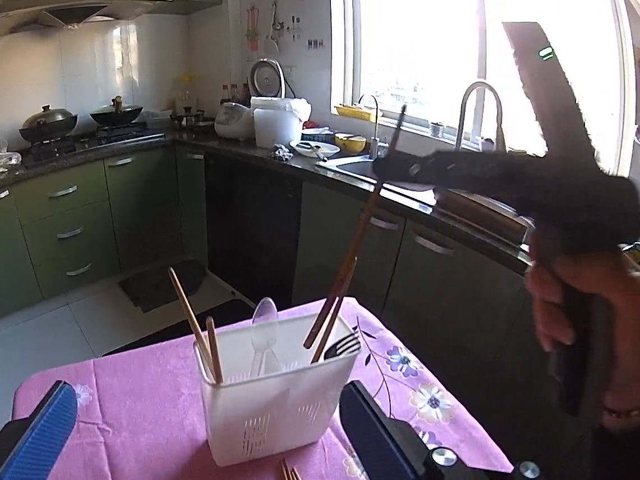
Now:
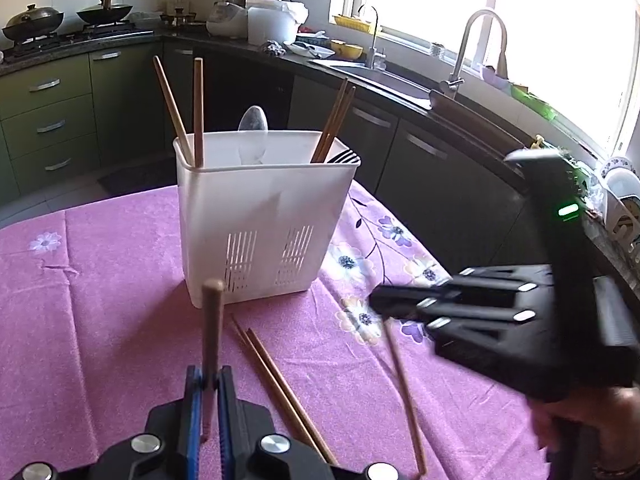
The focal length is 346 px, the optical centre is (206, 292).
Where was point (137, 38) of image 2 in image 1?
[149, 142]
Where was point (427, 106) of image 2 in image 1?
[432, 201]
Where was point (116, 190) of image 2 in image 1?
[136, 295]
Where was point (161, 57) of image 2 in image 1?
[173, 162]
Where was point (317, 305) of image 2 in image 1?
[327, 455]
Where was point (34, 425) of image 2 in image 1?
out of view
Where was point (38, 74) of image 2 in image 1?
[56, 180]
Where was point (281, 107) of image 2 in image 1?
[292, 214]
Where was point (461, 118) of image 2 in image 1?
[465, 209]
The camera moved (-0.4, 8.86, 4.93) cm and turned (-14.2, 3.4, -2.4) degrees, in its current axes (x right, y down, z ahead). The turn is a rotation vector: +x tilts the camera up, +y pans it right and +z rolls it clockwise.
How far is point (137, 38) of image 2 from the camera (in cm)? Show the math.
Match in image 1: (149, 142)
Lens distortion: too large to triangulate
Depth ≈ 133.8 cm
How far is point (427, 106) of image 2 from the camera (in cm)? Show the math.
Match in image 1: (432, 201)
Lens distortion: too large to triangulate
Depth ≈ 73.9 cm
